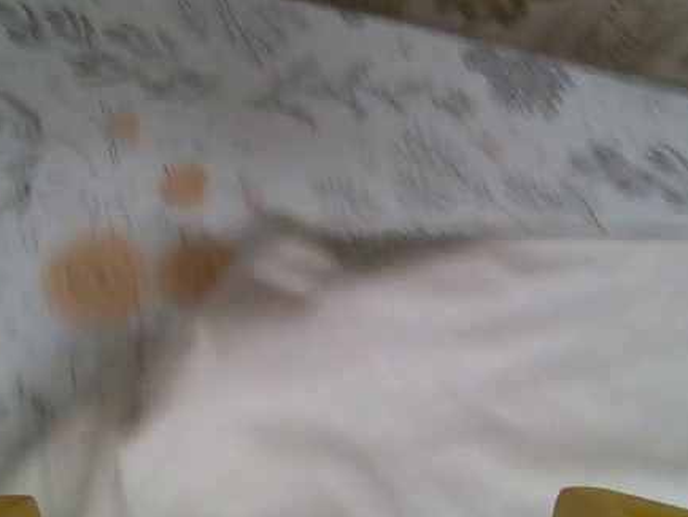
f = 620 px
Which of these is closer to the viewer: point [579, 223] or the cloth near [439, 388]? Answer: The cloth near [439, 388]
Using depth, how far is the cloth near [439, 388] from point [215, 447]? Answer: 9.7 centimeters
Could you work out the distance between point [228, 250] and point [579, 223]? Answer: 16.7 centimeters
What distance is point [344, 128] from the camera at? Answer: 29.0 centimeters
